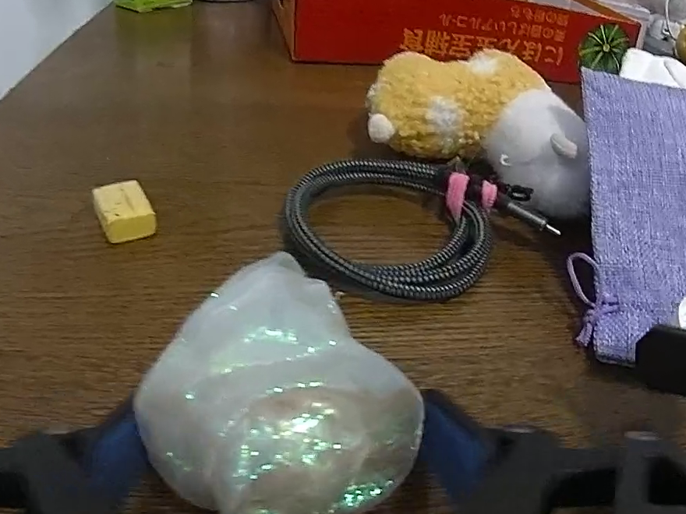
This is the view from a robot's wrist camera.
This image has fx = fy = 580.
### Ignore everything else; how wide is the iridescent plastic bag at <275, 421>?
Approximately 4.9 centimetres

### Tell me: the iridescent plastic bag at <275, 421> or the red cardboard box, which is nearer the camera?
The iridescent plastic bag

